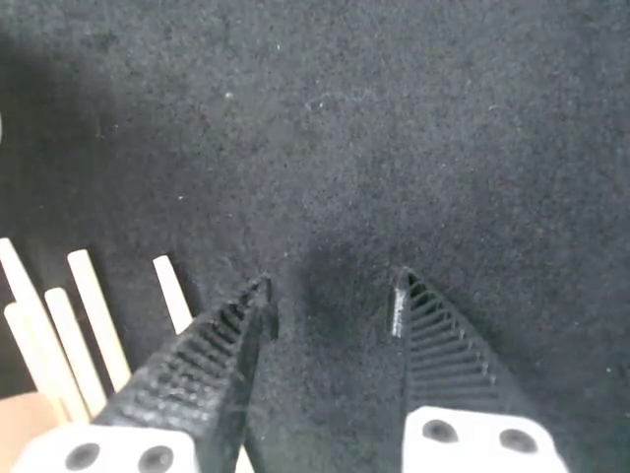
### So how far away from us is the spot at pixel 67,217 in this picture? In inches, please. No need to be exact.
Roughly 6 in.

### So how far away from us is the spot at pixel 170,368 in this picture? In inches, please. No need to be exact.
Roughly 4 in.

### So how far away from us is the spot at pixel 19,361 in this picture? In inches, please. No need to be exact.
Roughly 6 in.

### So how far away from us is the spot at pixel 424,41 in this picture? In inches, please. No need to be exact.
Roughly 5 in.

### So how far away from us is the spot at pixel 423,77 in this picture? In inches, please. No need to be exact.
Roughly 5 in.

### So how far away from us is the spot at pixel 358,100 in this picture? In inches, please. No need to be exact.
Roughly 5 in.

